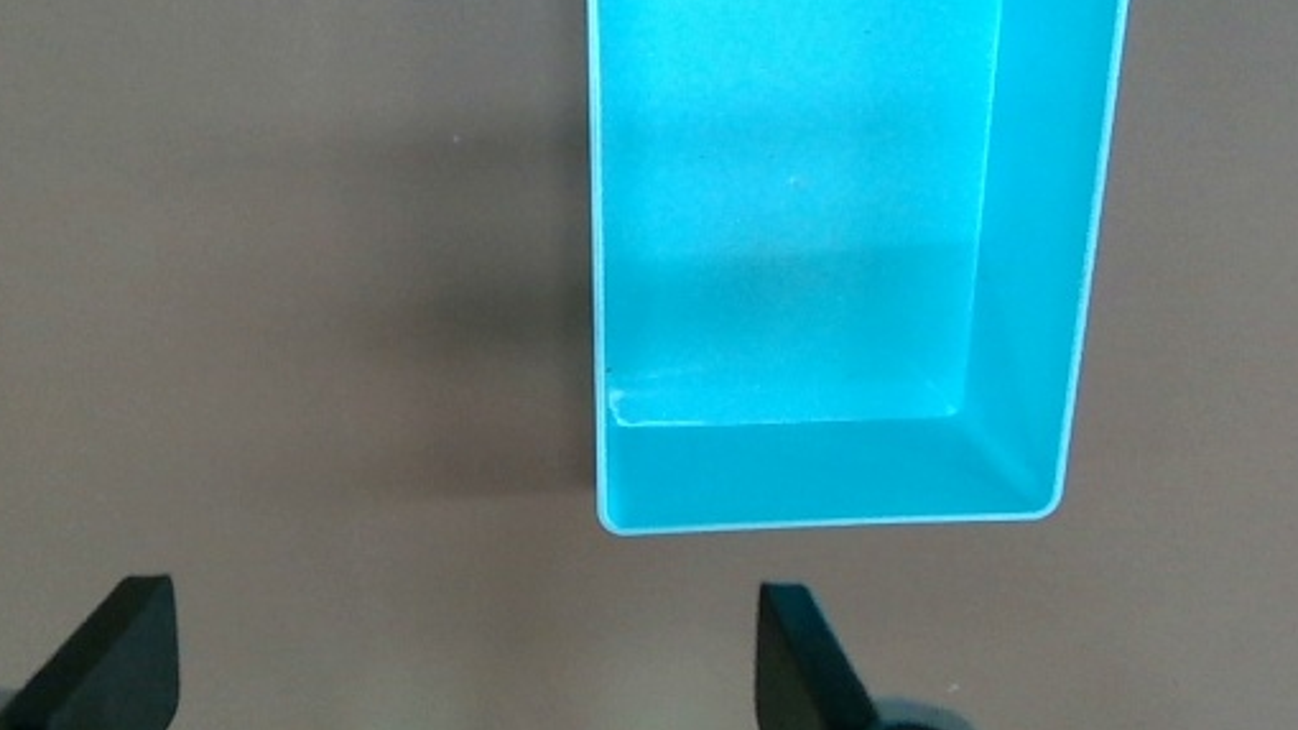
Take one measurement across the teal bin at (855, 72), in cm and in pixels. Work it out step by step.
Real size ≈ 25.5 cm
Edge pixels: (592, 203), (1099, 195)
Size in the image = √((1099 - 592)² + (203 - 195)²) = 507 px
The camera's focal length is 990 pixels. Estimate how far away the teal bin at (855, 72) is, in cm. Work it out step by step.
Distance = focal length × real size / size in the image = 990 × 25.5 / 507 = 49.8 cm
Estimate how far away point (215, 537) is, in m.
0.625
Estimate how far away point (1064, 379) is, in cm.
49.2
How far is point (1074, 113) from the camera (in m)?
0.471
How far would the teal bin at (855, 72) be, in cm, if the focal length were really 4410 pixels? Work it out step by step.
Distance = focal length × real size / size in the image = 4410 × 25.5 / 507 = 221.8 cm
